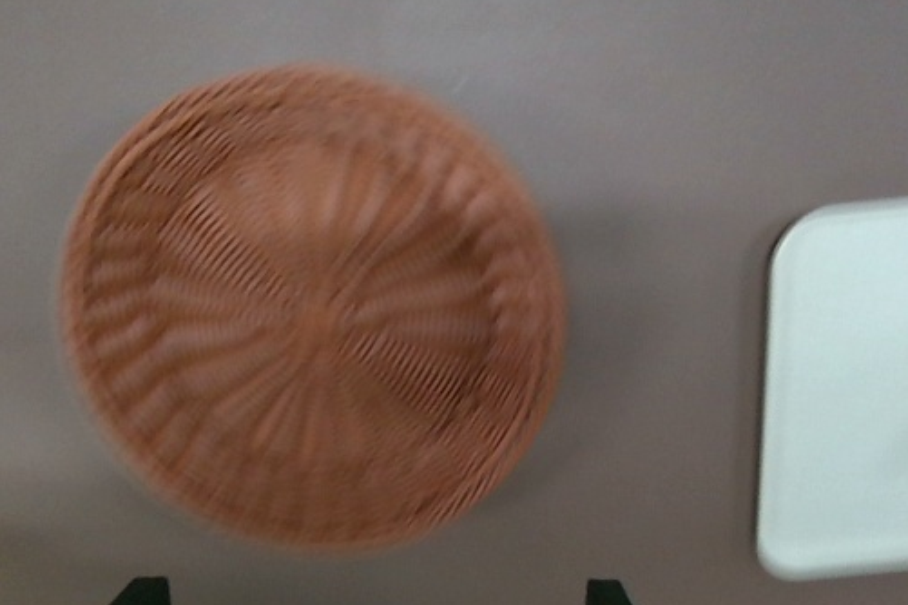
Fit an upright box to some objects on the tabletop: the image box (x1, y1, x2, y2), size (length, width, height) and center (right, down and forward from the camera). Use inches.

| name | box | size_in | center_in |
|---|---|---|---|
| brown wicker basket | [62, 67, 564, 549] | [11.1, 11.1, 2.2] | [-3.3, 0.5, 17.1] |

